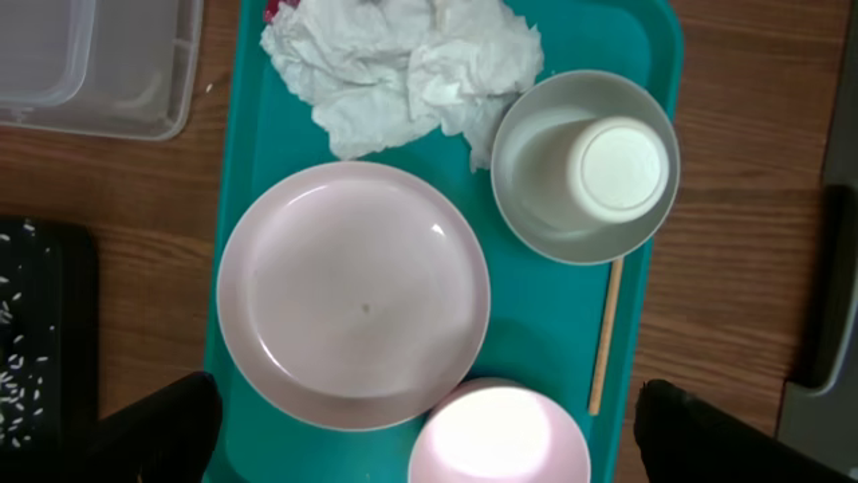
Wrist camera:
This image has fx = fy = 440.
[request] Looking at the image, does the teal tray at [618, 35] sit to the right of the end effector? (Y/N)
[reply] Y.
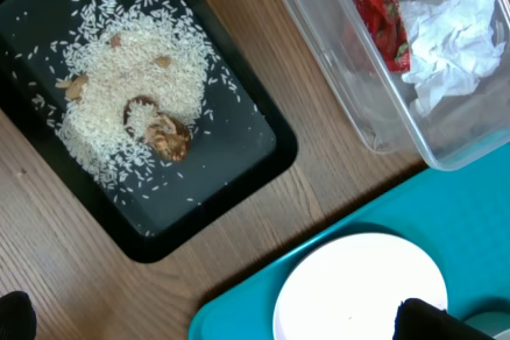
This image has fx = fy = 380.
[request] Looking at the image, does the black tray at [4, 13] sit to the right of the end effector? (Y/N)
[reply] N.
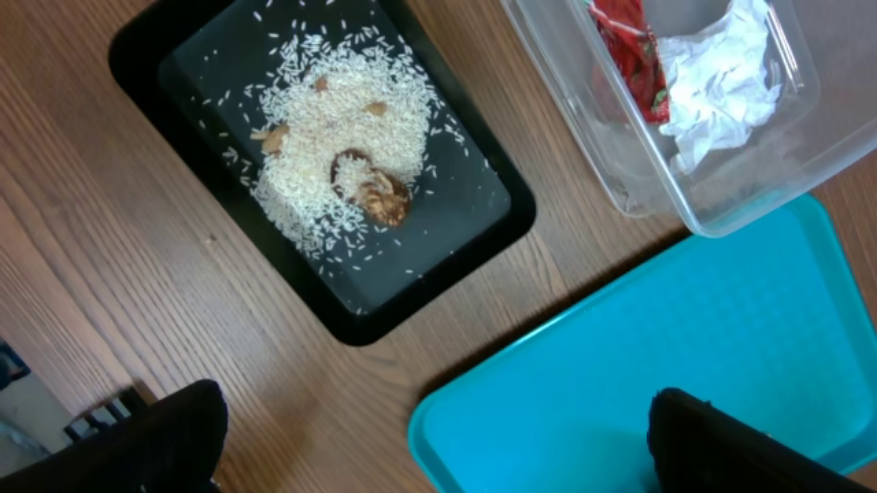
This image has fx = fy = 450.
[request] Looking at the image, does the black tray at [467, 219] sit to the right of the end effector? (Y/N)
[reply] Y.
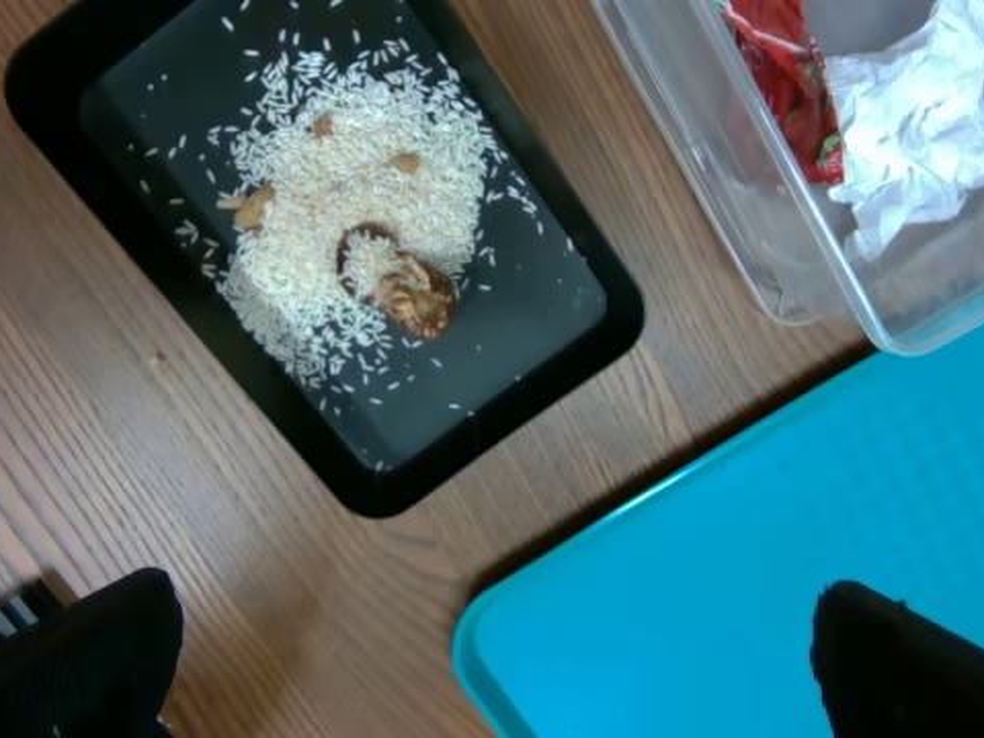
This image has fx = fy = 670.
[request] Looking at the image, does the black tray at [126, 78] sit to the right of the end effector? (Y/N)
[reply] N.
